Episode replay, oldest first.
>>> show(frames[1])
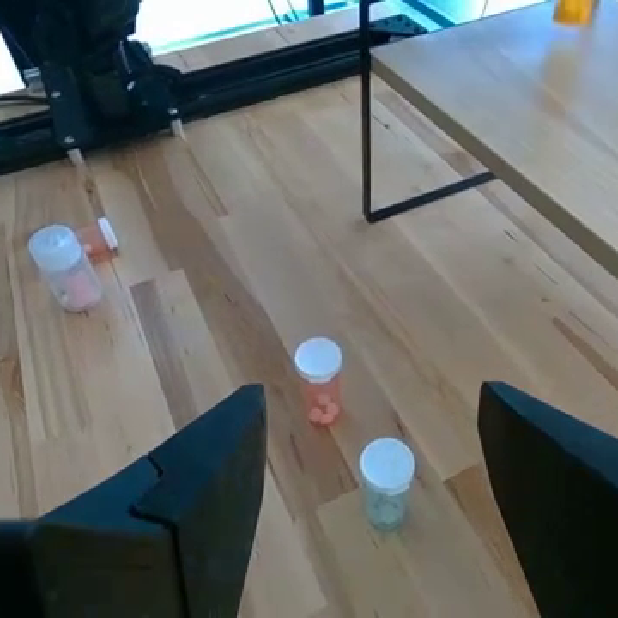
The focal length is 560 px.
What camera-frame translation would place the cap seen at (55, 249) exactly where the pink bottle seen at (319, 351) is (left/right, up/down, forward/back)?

7.4 in right, 2.6 in down, 3.0 in back

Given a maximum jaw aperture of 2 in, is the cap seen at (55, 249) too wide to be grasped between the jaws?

no

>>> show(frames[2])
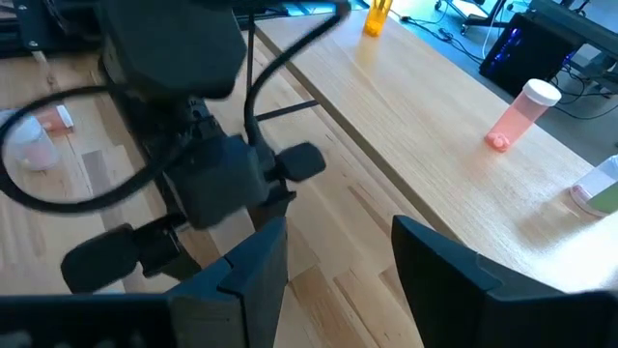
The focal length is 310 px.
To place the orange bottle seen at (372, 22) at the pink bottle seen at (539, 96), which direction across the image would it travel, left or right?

right

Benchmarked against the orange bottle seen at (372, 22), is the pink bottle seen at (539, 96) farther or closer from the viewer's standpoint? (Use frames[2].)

closer

